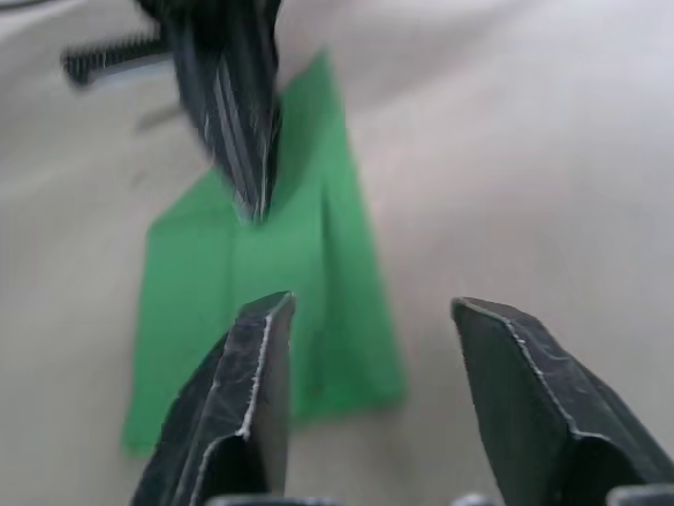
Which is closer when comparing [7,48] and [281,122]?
[281,122]

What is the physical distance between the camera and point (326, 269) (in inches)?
4.77

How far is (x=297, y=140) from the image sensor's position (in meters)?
0.15

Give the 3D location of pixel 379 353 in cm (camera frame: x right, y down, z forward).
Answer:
(1.0, 2.3, 10.3)

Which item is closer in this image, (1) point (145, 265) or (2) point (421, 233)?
(2) point (421, 233)

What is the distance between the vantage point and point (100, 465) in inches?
4.17

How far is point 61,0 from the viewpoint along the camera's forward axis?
0.27m

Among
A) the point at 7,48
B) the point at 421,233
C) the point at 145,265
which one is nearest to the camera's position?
the point at 421,233

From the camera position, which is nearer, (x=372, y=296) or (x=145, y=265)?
(x=372, y=296)

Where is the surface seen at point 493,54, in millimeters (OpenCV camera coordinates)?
(50, -63, 143)

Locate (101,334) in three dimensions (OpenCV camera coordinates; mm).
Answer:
(-66, 23, 128)

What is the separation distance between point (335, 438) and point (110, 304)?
0.08m

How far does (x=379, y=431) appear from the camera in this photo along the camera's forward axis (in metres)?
0.09

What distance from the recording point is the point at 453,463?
8.3 centimetres

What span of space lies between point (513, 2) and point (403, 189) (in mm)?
87

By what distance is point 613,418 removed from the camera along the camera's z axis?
6.0 cm

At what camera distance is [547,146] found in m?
0.12

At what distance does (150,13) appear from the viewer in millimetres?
152

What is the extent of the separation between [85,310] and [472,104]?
0.428 feet

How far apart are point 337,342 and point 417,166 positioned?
5.5cm

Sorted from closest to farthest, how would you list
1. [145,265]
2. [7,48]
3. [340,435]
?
[340,435] < [145,265] < [7,48]

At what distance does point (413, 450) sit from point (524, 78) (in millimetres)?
109

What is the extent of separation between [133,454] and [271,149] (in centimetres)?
9.2
